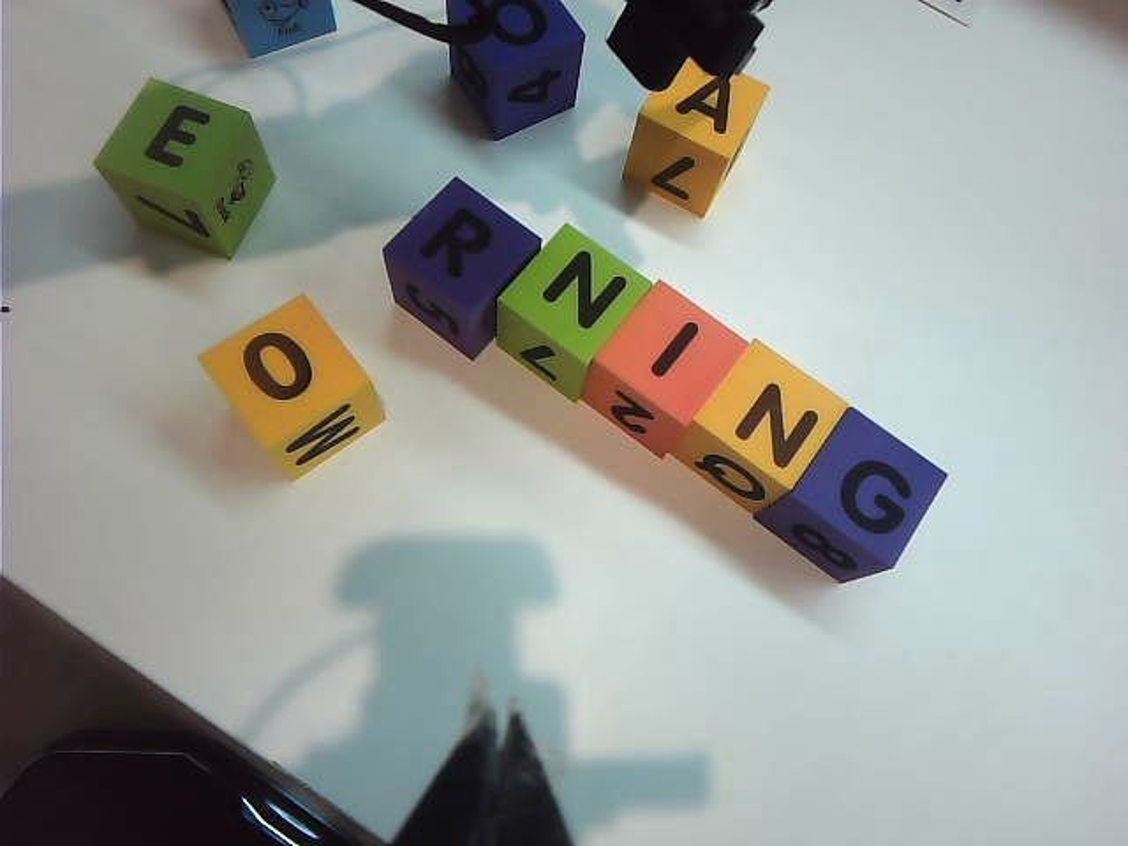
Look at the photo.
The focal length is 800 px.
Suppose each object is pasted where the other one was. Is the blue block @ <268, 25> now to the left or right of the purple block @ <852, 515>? right
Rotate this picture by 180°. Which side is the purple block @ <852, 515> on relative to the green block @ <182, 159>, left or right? left
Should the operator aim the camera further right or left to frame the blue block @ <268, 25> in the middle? left
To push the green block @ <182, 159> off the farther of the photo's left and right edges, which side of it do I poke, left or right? left
